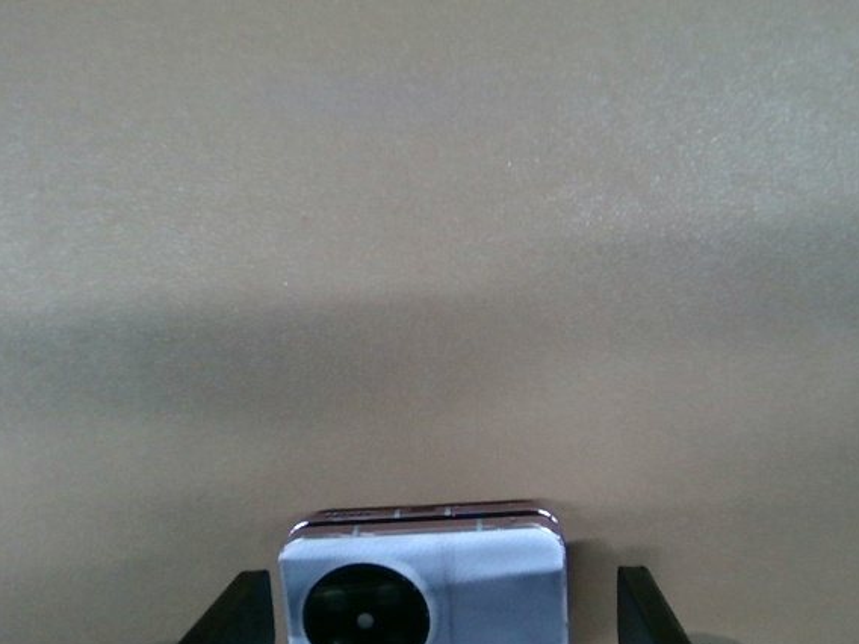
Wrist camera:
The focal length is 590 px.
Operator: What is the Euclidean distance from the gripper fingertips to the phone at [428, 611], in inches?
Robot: 0.8 inches.
